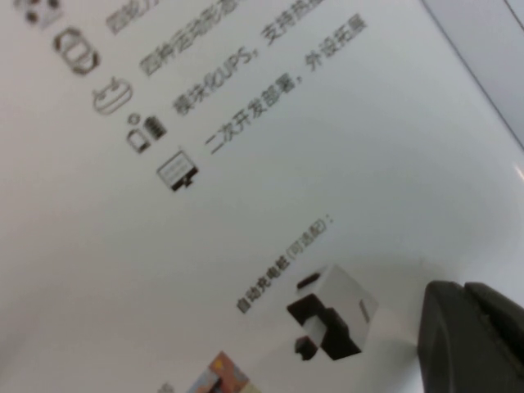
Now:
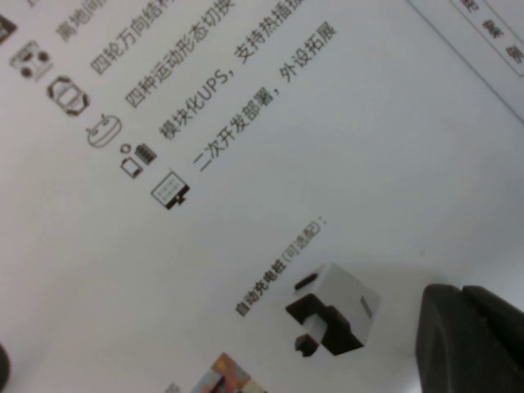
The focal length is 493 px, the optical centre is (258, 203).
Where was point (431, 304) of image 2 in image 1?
on the gripper
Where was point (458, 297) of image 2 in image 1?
on the gripper
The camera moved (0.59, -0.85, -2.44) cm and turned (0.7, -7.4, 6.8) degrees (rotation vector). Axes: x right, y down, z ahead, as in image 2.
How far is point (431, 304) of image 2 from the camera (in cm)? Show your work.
In image 1: it moves with the camera, so can't triangulate
Estimated depth ≈ 10.5 cm
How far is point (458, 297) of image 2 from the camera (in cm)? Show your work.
In image 1: it moves with the camera, so can't triangulate
Estimated depth ≈ 10.5 cm
